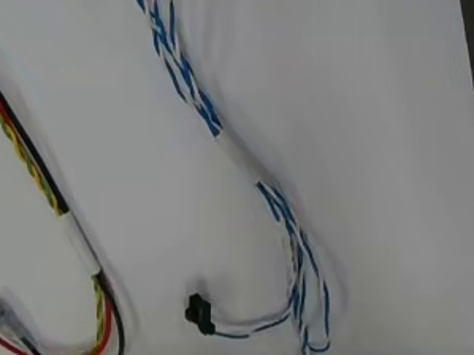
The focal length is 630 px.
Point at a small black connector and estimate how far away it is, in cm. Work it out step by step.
Pixel: (195, 309)
Opposite edges: (194, 293), (203, 334)
Span in pixels = sqrt((203 - 194)^2 + (334 - 293)^2) = 42 px
True span ≈ 1.5 cm
Distance = focal length * true span / span in pixels = 630 * 1.5 / 42 = 22.5 cm
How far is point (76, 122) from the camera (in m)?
0.200
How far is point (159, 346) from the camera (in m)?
0.225
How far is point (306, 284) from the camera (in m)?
0.207
